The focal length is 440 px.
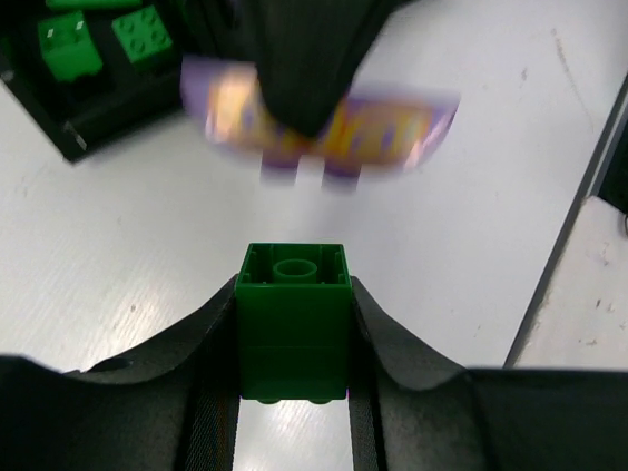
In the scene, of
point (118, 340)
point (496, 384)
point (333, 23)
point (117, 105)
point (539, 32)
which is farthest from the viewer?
point (539, 32)

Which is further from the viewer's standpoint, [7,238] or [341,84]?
[7,238]

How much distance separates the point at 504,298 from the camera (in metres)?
0.363

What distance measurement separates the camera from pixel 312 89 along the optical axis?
9.1 centimetres

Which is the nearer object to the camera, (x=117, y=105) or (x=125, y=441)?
(x=125, y=441)

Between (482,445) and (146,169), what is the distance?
0.322 meters

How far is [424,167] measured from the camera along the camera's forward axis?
361mm

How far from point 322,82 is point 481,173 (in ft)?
1.032

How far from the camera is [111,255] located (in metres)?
0.311

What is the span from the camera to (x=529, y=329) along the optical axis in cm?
36.4

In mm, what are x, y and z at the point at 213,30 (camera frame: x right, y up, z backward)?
(-65, 132, -279)

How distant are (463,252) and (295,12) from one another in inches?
12.13

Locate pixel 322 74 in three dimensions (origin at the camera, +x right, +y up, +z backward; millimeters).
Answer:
(2, 33, -90)

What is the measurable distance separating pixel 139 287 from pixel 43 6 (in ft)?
0.708

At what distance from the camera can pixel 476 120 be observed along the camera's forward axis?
37.4cm

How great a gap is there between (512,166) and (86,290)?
0.355m

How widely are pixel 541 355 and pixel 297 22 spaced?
364mm

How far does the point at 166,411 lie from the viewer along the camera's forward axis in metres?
0.062

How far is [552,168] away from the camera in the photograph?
0.384 metres

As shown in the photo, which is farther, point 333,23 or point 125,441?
point 333,23

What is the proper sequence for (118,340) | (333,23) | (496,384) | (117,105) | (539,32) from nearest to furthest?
1. (496,384)
2. (333,23)
3. (117,105)
4. (118,340)
5. (539,32)

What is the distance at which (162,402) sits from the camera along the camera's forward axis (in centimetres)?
6.0

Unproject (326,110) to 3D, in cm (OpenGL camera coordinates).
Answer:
(0.3, 2.7, -9.4)
